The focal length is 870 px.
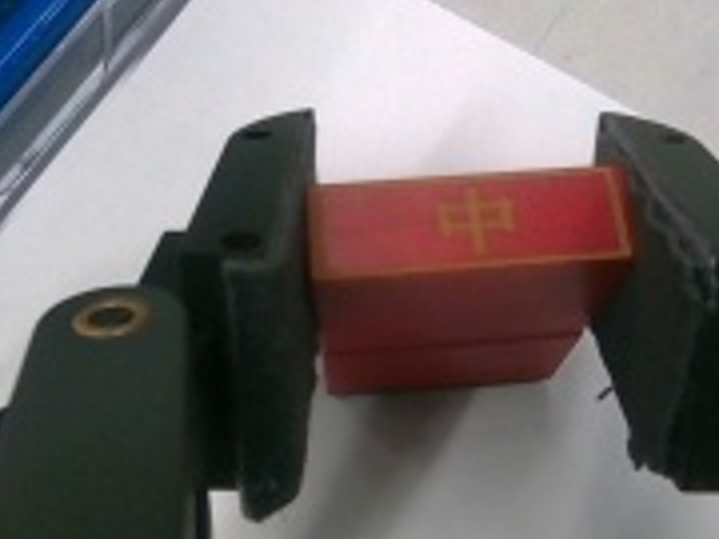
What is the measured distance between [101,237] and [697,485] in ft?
0.29

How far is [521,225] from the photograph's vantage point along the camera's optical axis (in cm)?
9.7

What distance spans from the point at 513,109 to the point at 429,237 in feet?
0.17

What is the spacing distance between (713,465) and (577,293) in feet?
0.08

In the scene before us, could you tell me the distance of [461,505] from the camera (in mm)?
117

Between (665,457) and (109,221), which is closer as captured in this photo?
(665,457)

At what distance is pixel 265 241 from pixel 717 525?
0.248 feet

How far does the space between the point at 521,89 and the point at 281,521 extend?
7.7 centimetres

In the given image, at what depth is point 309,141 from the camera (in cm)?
10.7

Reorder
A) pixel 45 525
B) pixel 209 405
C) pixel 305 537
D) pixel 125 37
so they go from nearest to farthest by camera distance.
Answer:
1. pixel 45 525
2. pixel 209 405
3. pixel 305 537
4. pixel 125 37

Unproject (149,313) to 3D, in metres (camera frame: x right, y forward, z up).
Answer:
(-0.019, 0.079, -0.004)

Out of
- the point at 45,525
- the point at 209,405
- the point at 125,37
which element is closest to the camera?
the point at 45,525

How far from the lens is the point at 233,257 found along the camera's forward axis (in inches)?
3.20

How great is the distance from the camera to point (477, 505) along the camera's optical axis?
0.383ft

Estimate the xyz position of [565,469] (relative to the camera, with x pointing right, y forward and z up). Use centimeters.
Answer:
(2.8, 11.8, -2.8)

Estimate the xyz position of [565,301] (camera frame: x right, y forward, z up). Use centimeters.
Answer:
(2.4, 10.1, -0.4)

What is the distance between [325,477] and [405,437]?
0.040ft

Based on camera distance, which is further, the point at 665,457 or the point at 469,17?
the point at 469,17

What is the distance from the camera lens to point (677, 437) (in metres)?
0.09

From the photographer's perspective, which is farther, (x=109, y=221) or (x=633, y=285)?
(x=109, y=221)

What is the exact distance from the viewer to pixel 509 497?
0.384ft

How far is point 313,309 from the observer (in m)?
0.10

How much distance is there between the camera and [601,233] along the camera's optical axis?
97 mm
